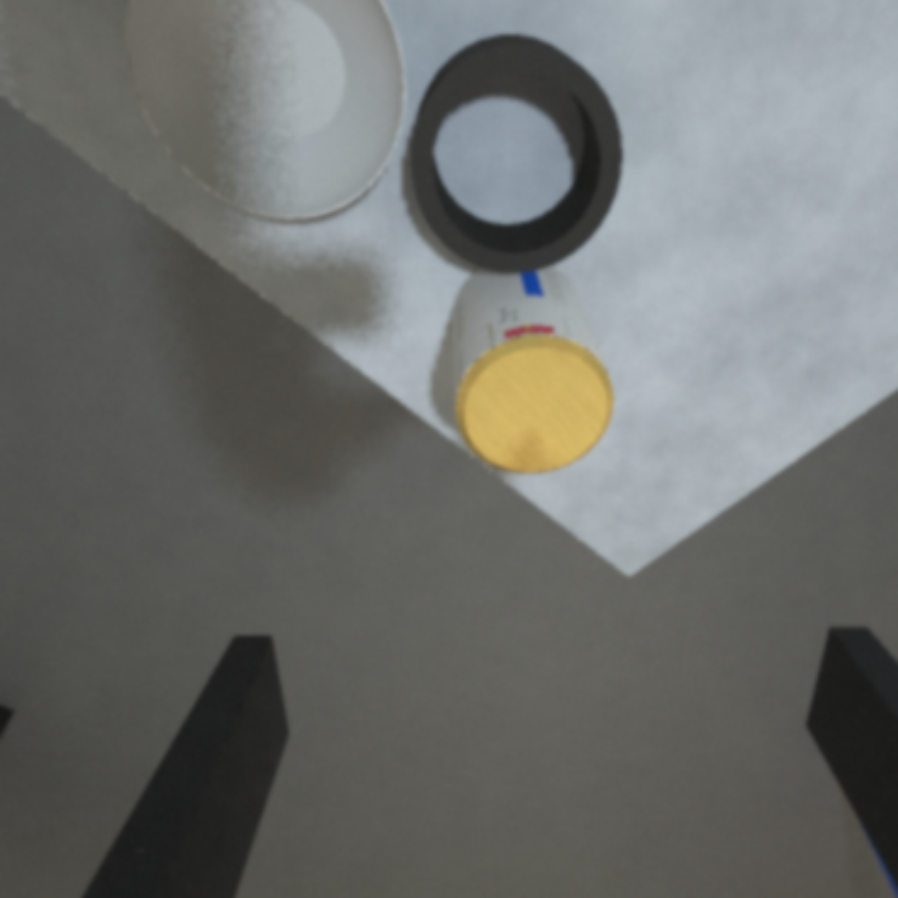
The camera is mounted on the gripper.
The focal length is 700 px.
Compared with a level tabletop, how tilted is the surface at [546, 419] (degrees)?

0

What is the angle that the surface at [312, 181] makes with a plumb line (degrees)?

43

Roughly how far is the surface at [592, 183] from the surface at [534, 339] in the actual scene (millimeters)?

90

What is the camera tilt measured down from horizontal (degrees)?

56

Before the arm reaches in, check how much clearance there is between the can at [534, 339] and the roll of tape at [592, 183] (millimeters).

6

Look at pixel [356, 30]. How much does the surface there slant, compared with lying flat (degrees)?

42

